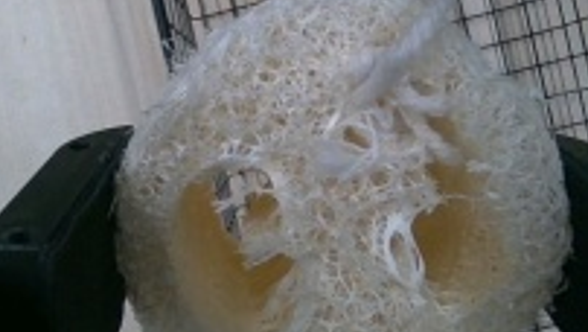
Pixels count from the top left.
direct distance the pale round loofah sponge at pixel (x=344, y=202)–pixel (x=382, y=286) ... 1 cm
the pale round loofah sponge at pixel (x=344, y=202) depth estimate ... 7 cm
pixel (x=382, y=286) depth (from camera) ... 7 cm
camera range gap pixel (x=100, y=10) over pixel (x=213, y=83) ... 19 cm
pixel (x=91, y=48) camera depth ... 26 cm
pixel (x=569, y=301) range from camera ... 8 cm
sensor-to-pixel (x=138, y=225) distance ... 8 cm
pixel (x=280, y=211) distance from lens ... 7 cm
